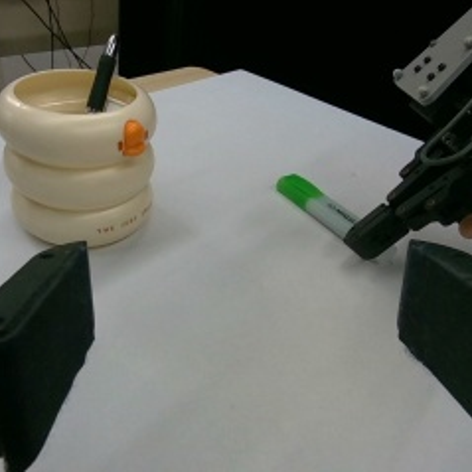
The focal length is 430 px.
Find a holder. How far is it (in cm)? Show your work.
Location: (76, 166)
Endpoints: (5, 162), (153, 152)
Apparent span = sqrt((153 - 5)**2 + (162 - 152)**2) = 148 px
Physical span ~ 9.6 cm
Depth = focal length * physical span / apparent span = 430 * 9.6 / 148 = 27.9 cm
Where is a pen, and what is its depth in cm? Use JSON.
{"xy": [101, 74], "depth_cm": 28.5}
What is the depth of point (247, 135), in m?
0.49
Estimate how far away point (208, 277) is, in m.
0.30
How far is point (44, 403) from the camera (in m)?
0.08
